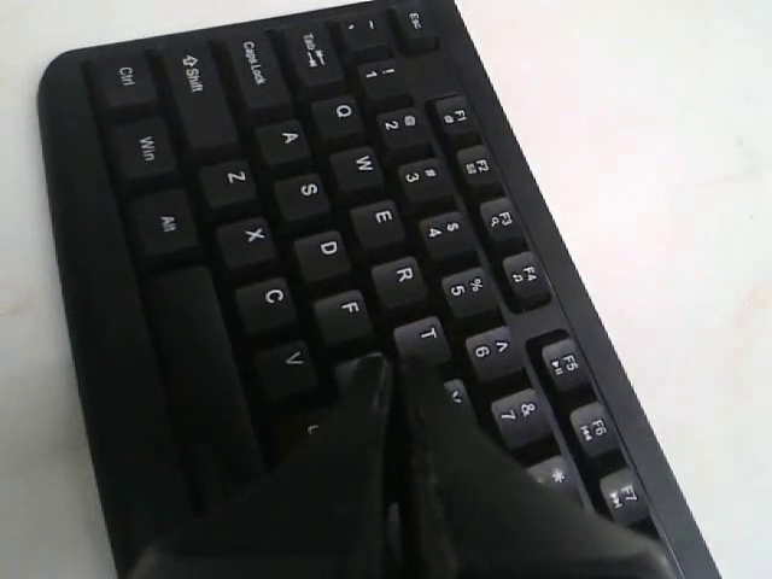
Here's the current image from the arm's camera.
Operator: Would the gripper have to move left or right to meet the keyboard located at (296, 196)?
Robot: left
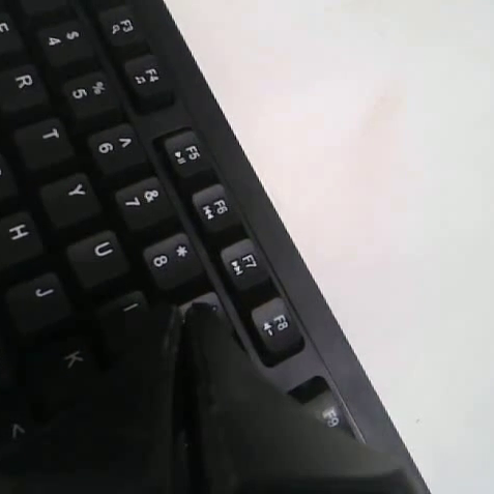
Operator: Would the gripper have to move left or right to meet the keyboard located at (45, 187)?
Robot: left
